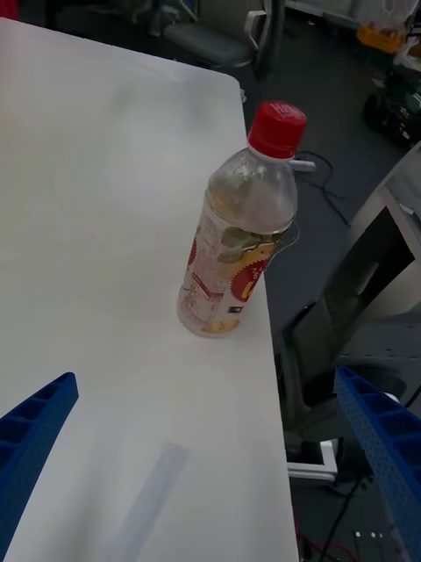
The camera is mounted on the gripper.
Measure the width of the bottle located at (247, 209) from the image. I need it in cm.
6.2 cm
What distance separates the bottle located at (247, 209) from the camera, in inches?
9.1 in
